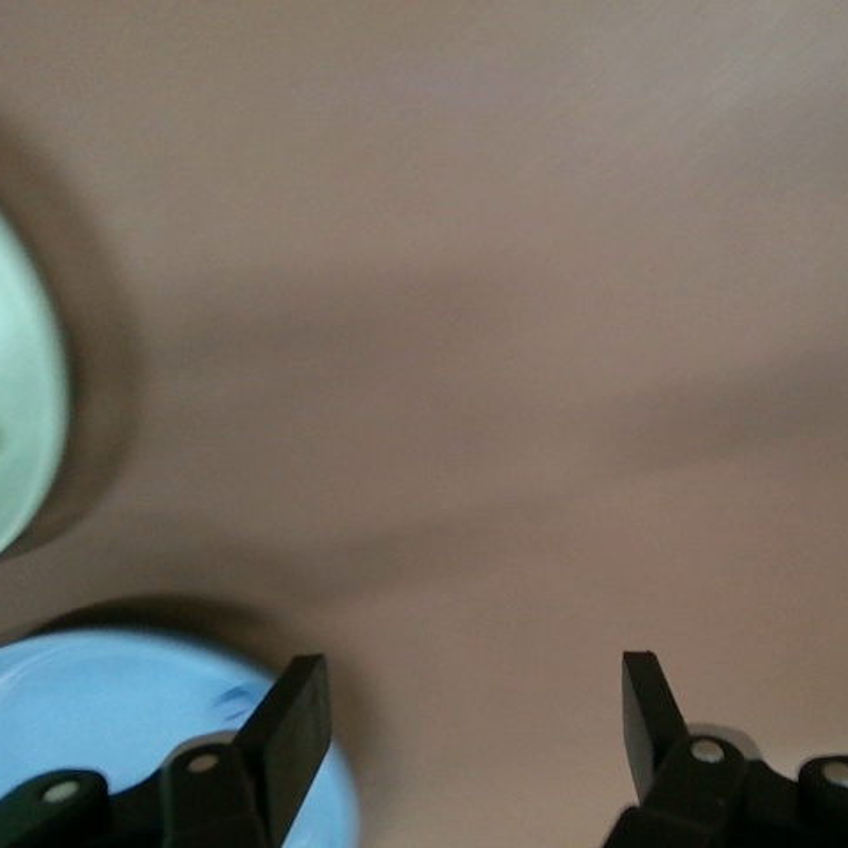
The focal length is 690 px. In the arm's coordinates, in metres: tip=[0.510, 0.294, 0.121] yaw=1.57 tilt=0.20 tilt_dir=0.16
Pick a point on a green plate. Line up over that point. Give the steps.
Green plate: at (9, 361)
Spot straight below the gripper: (481, 477)
Error right in the image ≈ -0.173 m
Error up in the image ≈ 0.055 m
Image right, in the arm's axes = (cos(yaw), sin(yaw)) = (cos(1.57), sin(1.57)) = (0.001, 1.000)
Image up, in the arm's axes = (-sin(yaw), cos(yaw)) = (-1.000, 0.001)
Move = error right · image right + error up · image up = -0.173 · (0.001, 1.000) + 0.055 · (-1.000, 0.001) = (-0.055, -0.173) m
New position = tip + move = (0.510, 0.294) + (-0.055, -0.173) = (0.455, 0.121) m
Length of the move = √((-0.055)² + (-0.173)²) = 0.182 m
Lined up before moving (within 0.02 m)? 0.182 ≥ 0.02, so no
